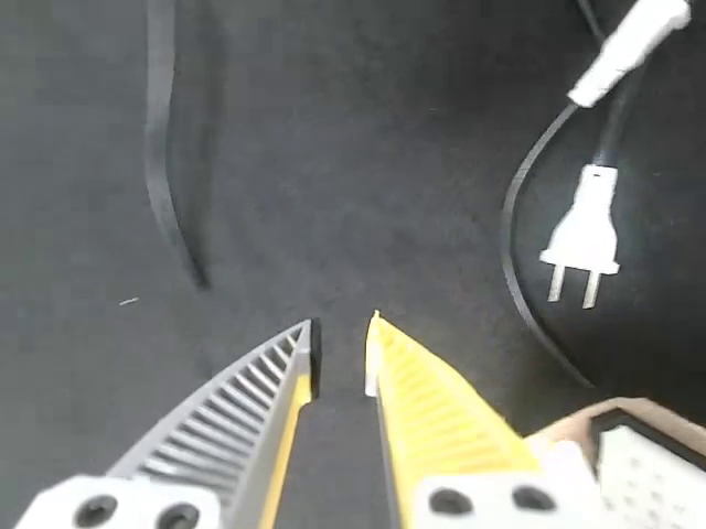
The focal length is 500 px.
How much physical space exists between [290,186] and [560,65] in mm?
114

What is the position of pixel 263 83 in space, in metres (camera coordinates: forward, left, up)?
(0.206, 0.032, 0.072)

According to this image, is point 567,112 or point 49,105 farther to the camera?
point 49,105

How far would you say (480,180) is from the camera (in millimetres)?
201

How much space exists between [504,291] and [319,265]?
0.262ft

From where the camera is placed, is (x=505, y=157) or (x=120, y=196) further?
(x=120, y=196)

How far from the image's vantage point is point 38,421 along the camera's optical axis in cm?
27.3

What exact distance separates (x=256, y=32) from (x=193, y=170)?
6.3cm

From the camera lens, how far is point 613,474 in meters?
0.205

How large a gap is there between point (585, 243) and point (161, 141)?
0.596 ft

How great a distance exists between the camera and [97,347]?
0.255m

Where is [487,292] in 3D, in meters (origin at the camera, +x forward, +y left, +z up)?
(0.212, -0.062, -0.014)

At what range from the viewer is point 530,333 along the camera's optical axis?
21.3cm

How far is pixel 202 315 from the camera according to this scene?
0.240m

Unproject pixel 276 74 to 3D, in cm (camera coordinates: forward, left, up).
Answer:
(20.5, 2.6, 7.5)

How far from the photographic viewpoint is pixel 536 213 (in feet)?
0.659

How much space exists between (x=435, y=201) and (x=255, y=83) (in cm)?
8.9

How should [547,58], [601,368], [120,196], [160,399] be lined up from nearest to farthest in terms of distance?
1. [547,58]
2. [601,368]
3. [120,196]
4. [160,399]

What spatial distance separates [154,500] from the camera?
0.072 metres

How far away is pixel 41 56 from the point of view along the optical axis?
220mm

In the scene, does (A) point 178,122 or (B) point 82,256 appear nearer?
(A) point 178,122

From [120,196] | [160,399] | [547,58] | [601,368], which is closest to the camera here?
[547,58]

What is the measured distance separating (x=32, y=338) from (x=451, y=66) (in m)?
0.242
